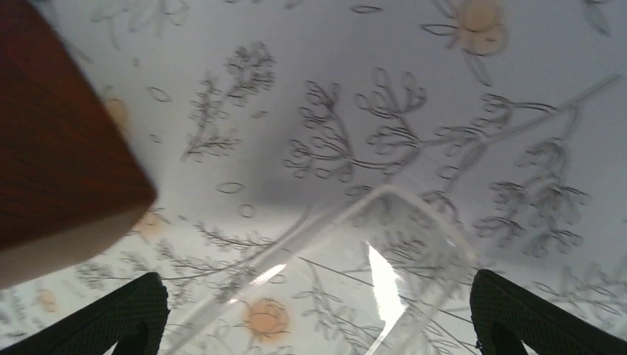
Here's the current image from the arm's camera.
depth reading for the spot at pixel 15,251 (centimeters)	9
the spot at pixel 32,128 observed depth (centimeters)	10
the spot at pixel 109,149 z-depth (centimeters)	12
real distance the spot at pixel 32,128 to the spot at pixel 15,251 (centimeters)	4
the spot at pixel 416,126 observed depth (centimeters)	10
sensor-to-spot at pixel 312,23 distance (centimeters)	10
